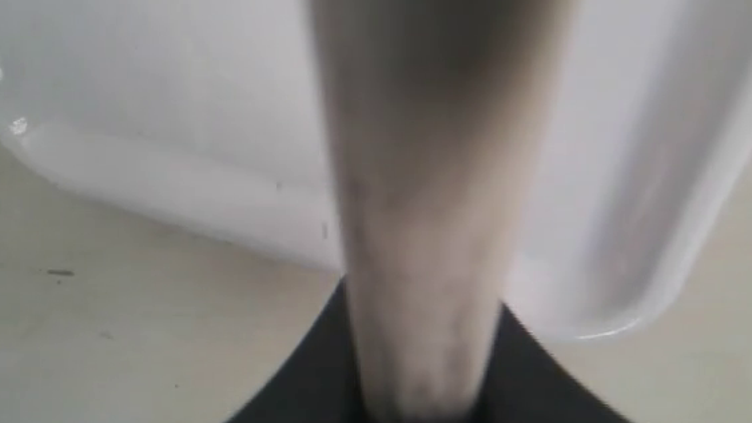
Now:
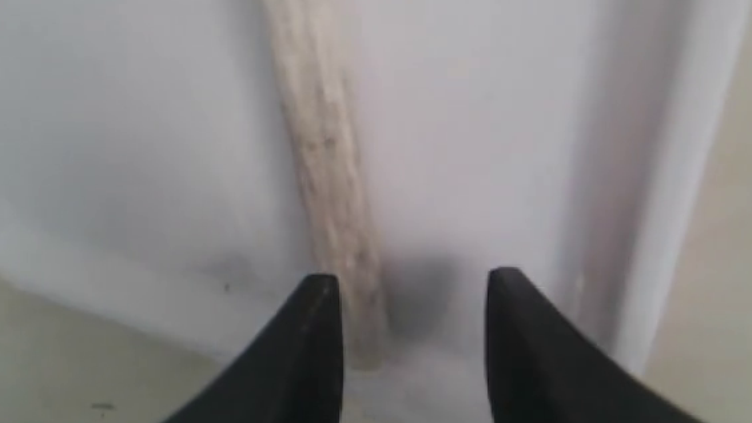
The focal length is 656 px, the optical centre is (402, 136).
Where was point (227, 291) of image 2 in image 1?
[223, 161]
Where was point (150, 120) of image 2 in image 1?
out of view
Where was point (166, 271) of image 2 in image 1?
[158, 137]
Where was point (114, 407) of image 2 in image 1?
[75, 271]
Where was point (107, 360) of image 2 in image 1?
[75, 224]
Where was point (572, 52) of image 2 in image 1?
out of view
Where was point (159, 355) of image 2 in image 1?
[135, 221]
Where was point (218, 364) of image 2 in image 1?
[197, 232]
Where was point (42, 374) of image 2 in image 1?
out of view
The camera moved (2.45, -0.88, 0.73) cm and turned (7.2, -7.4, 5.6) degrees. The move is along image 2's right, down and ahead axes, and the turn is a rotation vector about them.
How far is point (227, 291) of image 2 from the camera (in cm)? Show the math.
In image 1: (223, 161)
Lens distortion: small
Without the rotation = (223, 161) rotated by (-7.2, 7.4, -5.6) degrees = (317, 256)
Shift in x = 317 − 227 = 90 px
Pixels from centre = 317 − 402 = -85 px
Depth = (focal length × move right − pixels from centre × move ahead) / shift = (656 × 2.45 − (-85) × 0.73) / 90 = (1607.2 − (-62.05)) / 90 = 1669.25 / 90 = 18.5 cm
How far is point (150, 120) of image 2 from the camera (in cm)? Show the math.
In image 1: out of view, so can't triangulate
Depth ≈ 16.5 cm
